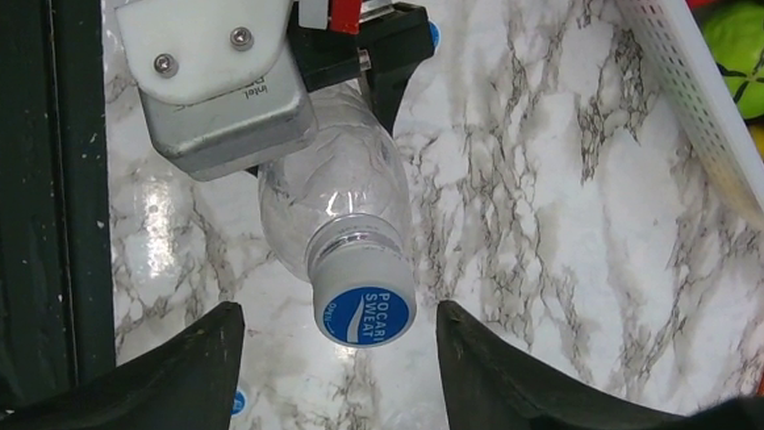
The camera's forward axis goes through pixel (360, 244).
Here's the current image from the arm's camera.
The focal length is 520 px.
Write the position of the marble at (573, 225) relative to the camera as x, y, z, in cm, using the axes x forward, y left, z up.

44.0, -18.3, 1.6

Assuming camera axes x forward, y left, z up, what's the position vector of the bottle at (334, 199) with respect to the gripper fingertips, in cm?

1.9, 0.2, 3.4

